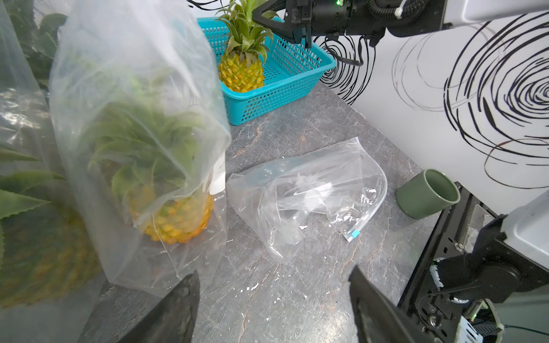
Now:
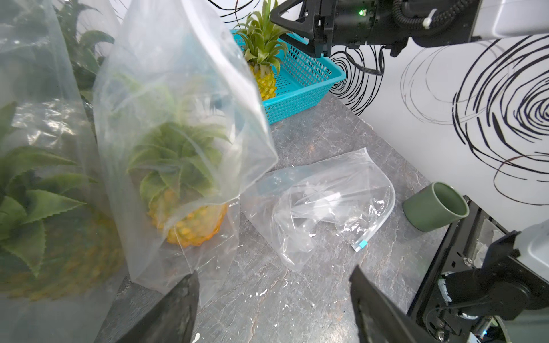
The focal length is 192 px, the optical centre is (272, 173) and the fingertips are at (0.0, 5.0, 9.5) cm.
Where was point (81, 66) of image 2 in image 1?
[36, 51]
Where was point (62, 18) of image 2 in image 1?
out of view
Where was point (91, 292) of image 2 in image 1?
[70, 295]
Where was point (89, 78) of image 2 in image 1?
[47, 64]
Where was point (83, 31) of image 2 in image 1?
[46, 13]
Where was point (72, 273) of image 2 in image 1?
[44, 277]
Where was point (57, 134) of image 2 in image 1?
[16, 128]
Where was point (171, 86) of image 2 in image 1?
[137, 73]
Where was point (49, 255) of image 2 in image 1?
[14, 259]
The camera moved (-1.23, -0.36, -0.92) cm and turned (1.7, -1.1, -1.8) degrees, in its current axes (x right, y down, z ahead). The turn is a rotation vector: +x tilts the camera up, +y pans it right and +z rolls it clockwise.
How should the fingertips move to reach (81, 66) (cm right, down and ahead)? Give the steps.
In image 1: (36, 51)
Lens distortion: small
Without the rotation = (36, 51) rotated by (-1.7, 1.1, 1.8) degrees = (53, 55)
Disparity in x = 53 − 81 = -28 px
Pixels from centre = 53 − 272 = -219 px
Depth = (focal length × move right − pixels from centre × move ahead) / disparity = (192 × (-1.23) − (-219) × (-0.92)) / (-28) = (-236.16 − 201.48) / (-28) = -437.64 / (-28) = 15.6 cm
Right of the camera ≈ -15.6 cm
Down from the camera ≈ -8.2 cm
Offset = (right, down, depth) − fingertips = (-15.6, -8.2, 15.6) − (0.0, 5.0, 9.5) = (-15.6, -13.2, 6.1) cm
Would the fingertips close on that exact spot? no
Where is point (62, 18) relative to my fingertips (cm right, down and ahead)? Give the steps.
In image 1: out of view, so can't triangulate
Depth ≈ 14.7 cm
Right of the camera ≈ -16.1 cm
Down from the camera ≈ -11.2 cm
Offset = (right, down, depth) − fingertips = (-16.1, -11.2, 14.7) − (0.0, 5.0, 9.5) = (-16.1, -16.2, 5.2) cm
Would the fingertips close on that exact spot? no
